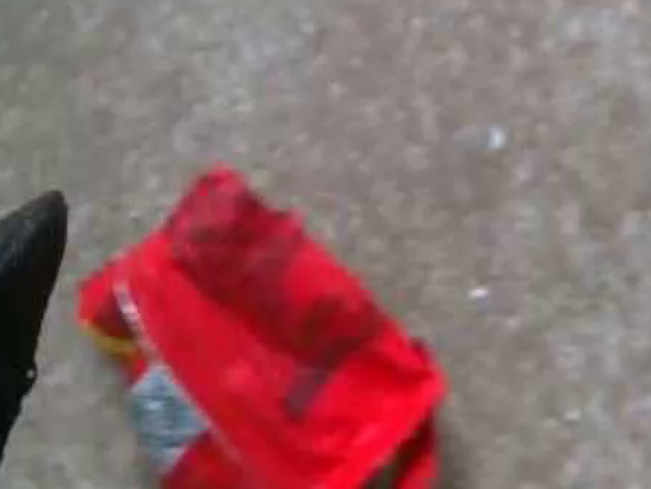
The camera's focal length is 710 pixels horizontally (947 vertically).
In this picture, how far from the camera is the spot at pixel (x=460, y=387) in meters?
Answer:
about 0.147 meters
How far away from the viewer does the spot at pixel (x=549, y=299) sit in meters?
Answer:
about 0.153 meters
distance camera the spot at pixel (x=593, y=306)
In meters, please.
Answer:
about 0.152 meters
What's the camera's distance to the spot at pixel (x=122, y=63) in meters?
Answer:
about 0.173 meters
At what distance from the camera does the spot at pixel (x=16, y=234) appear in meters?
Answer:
about 0.100 meters
